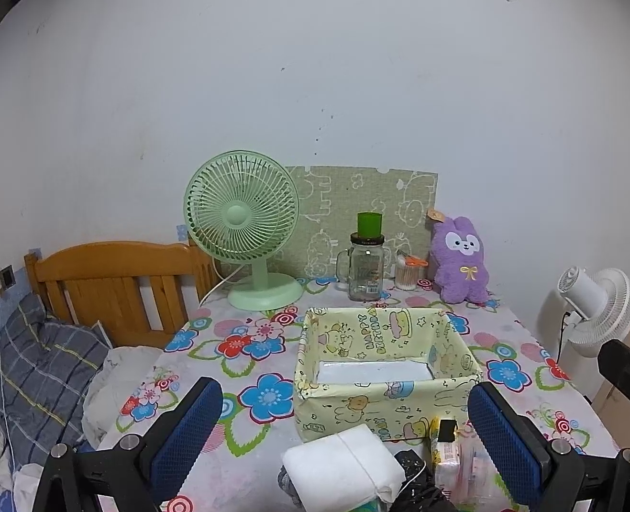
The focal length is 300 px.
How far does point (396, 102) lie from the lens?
62.5cm

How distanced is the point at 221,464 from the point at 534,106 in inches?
40.22

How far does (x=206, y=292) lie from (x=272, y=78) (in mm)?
574

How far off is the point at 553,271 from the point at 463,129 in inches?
20.99

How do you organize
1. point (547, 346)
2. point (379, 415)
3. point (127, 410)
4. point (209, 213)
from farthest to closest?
point (547, 346), point (209, 213), point (127, 410), point (379, 415)

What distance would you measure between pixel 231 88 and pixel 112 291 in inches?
27.59

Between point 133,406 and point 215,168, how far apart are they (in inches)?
15.84

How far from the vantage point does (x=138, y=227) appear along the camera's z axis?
75.3cm

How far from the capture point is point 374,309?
391mm

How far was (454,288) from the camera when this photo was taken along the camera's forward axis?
59.9 centimetres

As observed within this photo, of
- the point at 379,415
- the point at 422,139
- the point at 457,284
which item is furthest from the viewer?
the point at 422,139

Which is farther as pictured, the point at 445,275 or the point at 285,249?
the point at 285,249

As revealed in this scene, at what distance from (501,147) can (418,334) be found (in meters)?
0.582

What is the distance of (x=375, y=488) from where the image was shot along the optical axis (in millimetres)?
175

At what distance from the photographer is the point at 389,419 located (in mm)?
264

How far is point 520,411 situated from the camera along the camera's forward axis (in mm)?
286

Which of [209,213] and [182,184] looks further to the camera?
[182,184]

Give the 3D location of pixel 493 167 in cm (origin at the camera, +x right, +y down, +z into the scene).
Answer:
(45.6, -25.0, 64.8)

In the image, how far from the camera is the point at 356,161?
0.679 m

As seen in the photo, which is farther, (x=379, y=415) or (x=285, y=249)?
(x=285, y=249)

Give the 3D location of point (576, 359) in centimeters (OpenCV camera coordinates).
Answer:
(108.9, 39.4, 80.7)

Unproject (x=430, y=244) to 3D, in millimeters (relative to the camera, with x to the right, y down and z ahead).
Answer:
(300, -34, 728)

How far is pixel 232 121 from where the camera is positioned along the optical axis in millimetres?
662
